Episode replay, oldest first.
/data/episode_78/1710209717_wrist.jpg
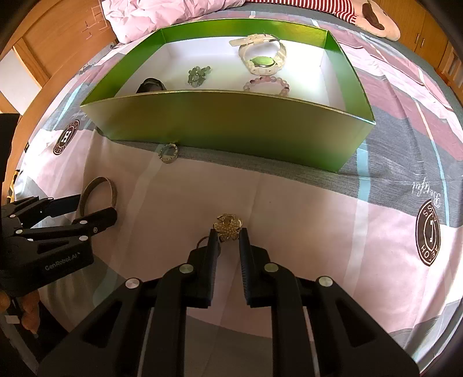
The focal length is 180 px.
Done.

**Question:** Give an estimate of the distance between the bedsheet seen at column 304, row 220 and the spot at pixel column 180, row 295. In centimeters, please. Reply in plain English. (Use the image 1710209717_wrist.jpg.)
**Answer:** The distance of the bedsheet seen at column 304, row 220 from the spot at pixel column 180, row 295 is about 11.1 cm.

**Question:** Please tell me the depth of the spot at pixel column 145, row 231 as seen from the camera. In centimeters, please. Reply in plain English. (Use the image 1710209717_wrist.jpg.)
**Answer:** Along the camera's viewing axis, the spot at pixel column 145, row 231 is 14.6 cm out.

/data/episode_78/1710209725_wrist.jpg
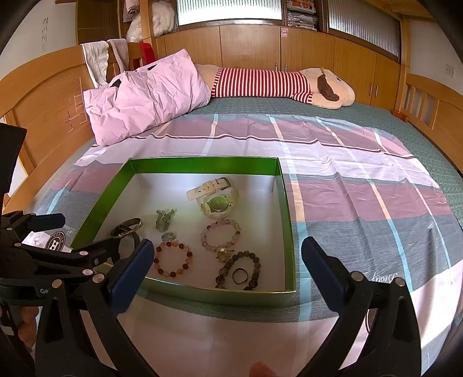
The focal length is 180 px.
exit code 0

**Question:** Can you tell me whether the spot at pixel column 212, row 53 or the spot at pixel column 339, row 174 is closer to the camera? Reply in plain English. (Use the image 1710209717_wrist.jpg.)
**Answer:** When the spot at pixel column 212, row 53 and the spot at pixel column 339, row 174 are compared by distance to the camera, the closer is the spot at pixel column 339, row 174.

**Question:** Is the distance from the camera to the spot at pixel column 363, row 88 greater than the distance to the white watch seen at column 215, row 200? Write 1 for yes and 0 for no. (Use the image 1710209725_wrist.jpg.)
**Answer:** 1

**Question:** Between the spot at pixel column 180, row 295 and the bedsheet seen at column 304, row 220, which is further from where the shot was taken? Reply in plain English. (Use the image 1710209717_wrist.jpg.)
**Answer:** Of the bedsheet seen at column 304, row 220 and the spot at pixel column 180, row 295, the one farther from the camera is the bedsheet seen at column 304, row 220.

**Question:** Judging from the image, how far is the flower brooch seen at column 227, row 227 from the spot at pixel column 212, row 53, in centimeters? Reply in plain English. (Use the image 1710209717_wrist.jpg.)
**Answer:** The segment joining the flower brooch seen at column 227, row 227 and the spot at pixel column 212, row 53 has a length of 28.2 cm.

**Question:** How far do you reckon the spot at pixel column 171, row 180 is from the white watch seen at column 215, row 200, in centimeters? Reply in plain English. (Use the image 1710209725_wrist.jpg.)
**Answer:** The 3D distance between the spot at pixel column 171, row 180 and the white watch seen at column 215, row 200 comes to 10.1 cm.

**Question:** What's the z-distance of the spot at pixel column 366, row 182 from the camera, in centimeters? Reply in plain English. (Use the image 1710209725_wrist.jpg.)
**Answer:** In camera coordinates, the spot at pixel column 366, row 182 has a depth of 31.7 cm.

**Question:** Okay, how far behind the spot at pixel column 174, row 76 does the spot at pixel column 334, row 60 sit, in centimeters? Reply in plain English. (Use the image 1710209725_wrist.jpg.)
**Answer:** Along the optical axis, the spot at pixel column 334, row 60 is offset behind the spot at pixel column 174, row 76 by 18.1 cm.

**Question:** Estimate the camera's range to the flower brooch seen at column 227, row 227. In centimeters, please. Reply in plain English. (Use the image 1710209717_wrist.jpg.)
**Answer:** The flower brooch seen at column 227, row 227 has a depth from the camera of 13.4 cm.

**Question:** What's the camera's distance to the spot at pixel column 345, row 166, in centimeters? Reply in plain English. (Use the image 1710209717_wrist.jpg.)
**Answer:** Relative to the camera, the spot at pixel column 345, row 166 sits at a depth of 14.8 cm.

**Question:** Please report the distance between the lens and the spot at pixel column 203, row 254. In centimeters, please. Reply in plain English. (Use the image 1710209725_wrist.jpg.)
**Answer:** In camera coordinates, the spot at pixel column 203, row 254 has a depth of 23.5 cm.

